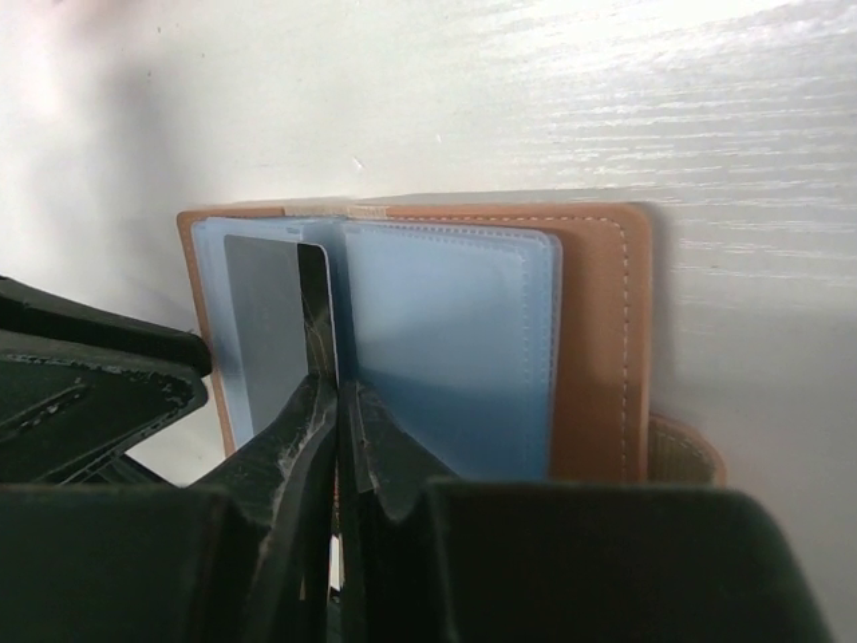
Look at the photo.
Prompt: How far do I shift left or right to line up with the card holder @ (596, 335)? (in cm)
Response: 4.9 centimeters to the right

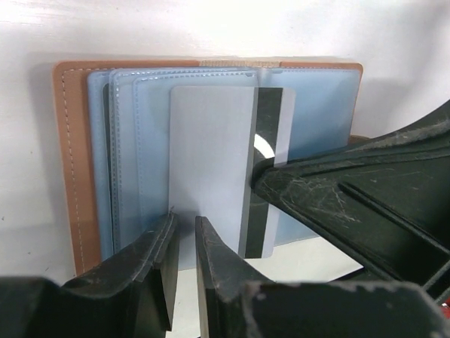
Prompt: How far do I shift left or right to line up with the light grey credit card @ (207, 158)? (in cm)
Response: 1.0 centimeters to the right

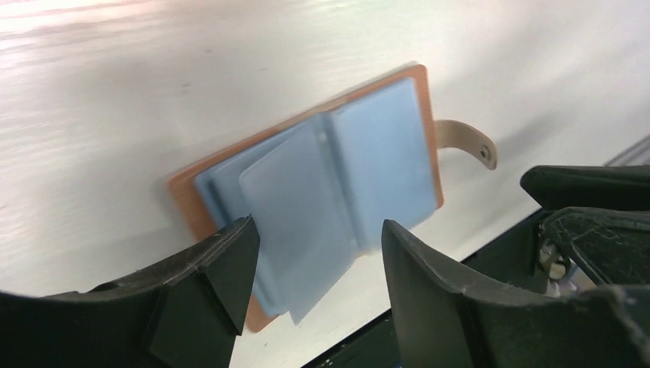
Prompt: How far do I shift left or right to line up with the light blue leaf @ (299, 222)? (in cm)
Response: 1.2 centimeters to the left

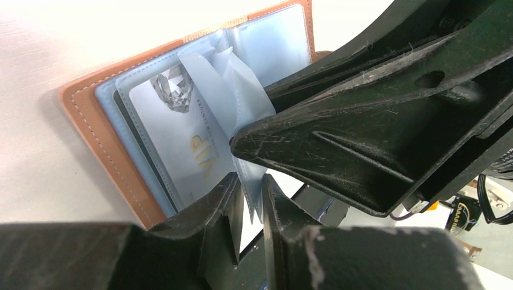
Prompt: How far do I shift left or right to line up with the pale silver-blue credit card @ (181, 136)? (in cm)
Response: 3.6 centimeters to the left

